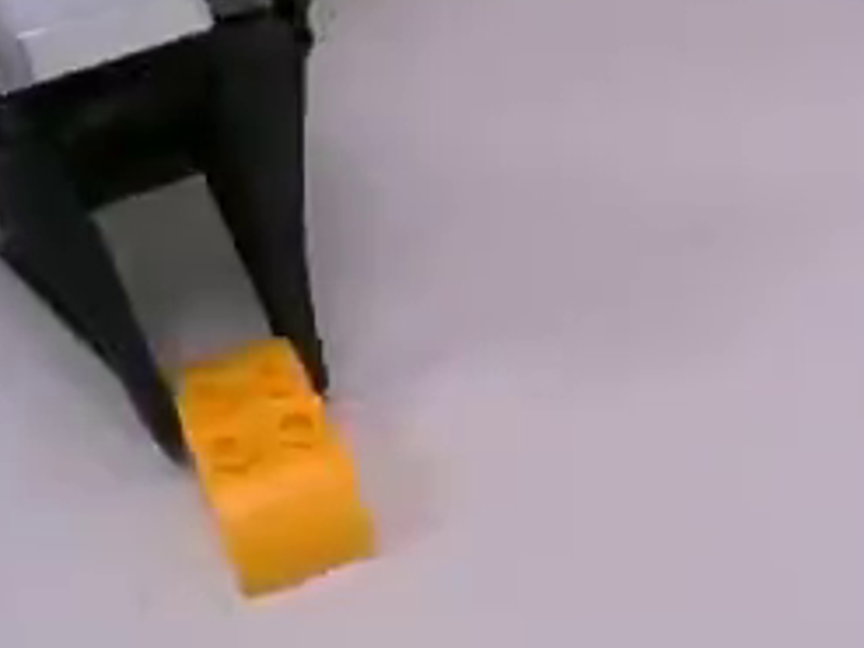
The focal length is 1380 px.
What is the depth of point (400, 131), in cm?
41.2
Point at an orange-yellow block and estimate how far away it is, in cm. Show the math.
Location: (271, 460)
Edges: (233, 356), (315, 573)
Size in pixels = √((315 - 233)² + (573 - 356)²) = 232 px
Physical size ≈ 5.5 cm
Depth = focal length · physical size / size in pixels = 1380 · 5.5 / 232 = 32.7 cm
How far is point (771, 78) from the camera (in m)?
0.431
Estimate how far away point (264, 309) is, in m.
0.346
